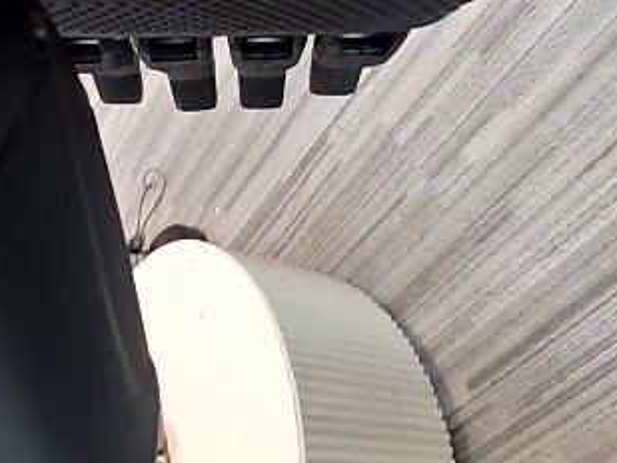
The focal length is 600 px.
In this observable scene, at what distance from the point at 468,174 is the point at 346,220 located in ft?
0.764

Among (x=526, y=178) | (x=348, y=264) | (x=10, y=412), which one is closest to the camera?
(x=10, y=412)

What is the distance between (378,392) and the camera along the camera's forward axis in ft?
2.338

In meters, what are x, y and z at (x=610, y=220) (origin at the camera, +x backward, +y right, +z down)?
(-0.735, 0.323, -0.015)

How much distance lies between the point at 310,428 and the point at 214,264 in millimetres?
262

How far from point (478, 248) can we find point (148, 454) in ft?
2.676

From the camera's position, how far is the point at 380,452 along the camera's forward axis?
67.8 centimetres

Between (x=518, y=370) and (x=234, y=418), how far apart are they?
1.100ft

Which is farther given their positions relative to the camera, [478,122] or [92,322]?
[478,122]

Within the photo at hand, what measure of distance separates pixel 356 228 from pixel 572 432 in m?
0.426

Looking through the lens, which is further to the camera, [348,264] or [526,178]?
[348,264]

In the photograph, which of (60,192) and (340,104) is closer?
(60,192)

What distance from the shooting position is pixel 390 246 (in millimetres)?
960

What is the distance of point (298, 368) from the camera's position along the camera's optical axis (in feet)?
2.125

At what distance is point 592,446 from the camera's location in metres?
0.699

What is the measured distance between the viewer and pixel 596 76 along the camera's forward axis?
78.3 cm

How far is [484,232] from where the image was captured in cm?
84.7

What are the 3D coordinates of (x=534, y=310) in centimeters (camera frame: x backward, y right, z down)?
(-77.5, 25.6, 8.9)

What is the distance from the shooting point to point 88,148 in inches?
2.40

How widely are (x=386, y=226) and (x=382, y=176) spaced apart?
0.287ft

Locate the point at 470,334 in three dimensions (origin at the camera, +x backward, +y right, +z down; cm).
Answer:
(-83.0, 19.9, 12.8)

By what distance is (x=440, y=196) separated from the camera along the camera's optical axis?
0.911 m

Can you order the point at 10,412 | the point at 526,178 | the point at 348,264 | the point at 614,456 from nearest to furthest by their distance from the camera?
the point at 10,412
the point at 614,456
the point at 526,178
the point at 348,264
